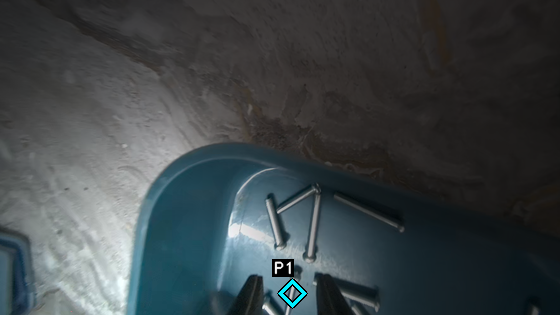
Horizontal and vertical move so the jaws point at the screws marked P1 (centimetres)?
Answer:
0.1 cm left, 5.6 cm down
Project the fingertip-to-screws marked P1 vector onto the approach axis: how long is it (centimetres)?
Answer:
3.4 cm
